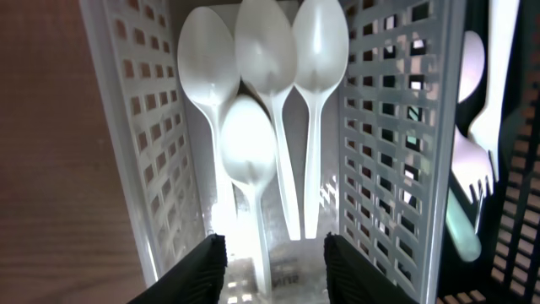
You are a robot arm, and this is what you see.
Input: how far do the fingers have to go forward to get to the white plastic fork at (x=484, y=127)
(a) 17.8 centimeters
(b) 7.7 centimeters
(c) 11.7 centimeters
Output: c
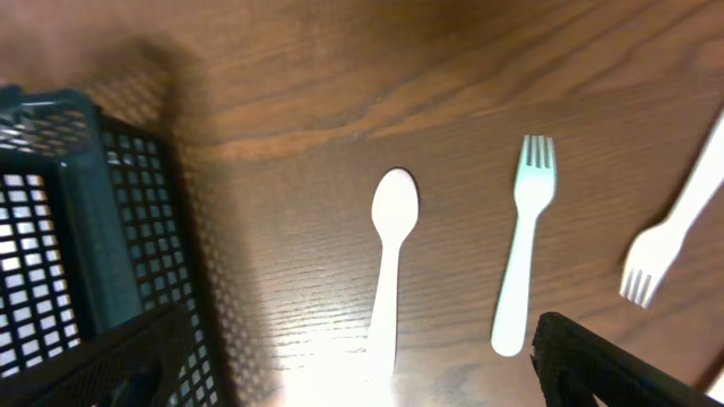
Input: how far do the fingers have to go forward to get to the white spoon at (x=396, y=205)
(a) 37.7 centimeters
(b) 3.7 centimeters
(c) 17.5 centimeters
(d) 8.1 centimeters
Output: c
